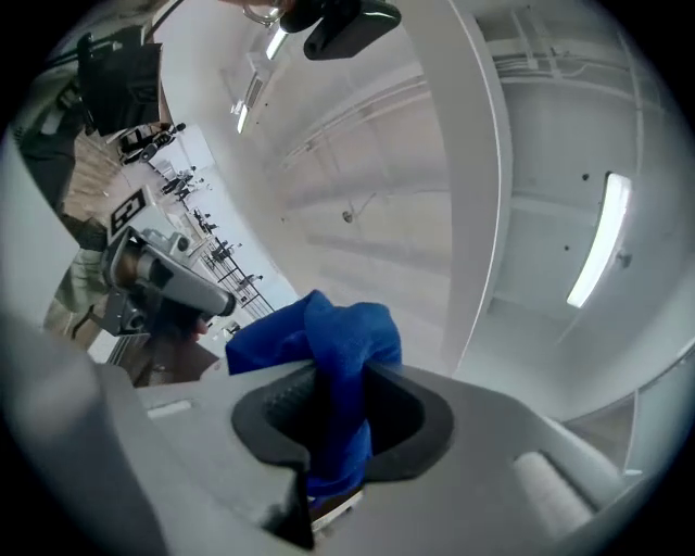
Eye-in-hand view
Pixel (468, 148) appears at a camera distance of 0.45 m.
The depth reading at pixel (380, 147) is 1.91 m.
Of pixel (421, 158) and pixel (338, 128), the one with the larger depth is pixel (338, 128).
